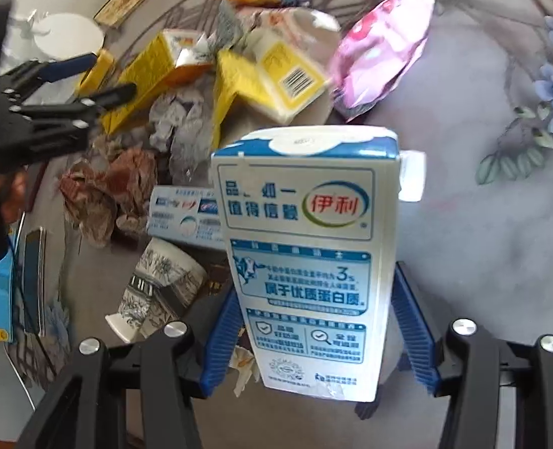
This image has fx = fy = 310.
Question: Give the 3D distance separating the point at (294, 302) and the blue-and-white milk carton seen at (308, 266). (Unit: centimetres)
Answer: 1.6 cm.

Question: Which one is closer to the lens, the blue-and-white milk carton seen at (308, 266) or the point at (118, 53), in this image?
Answer: The blue-and-white milk carton seen at (308, 266).

Question: depth of the point at (100, 292) relative to the point at (309, 364), how much more
(Unit: centimetres)
Answer: 18.3 cm.

Question: what's the gap in depth from the point at (294, 302) to the point at (487, 151)
(Unit: centimetres)
Answer: 8.4 cm.

Question: How far is the point at (185, 49) from me, looking through this camera (centimetres)?
Answer: 21.7 cm.

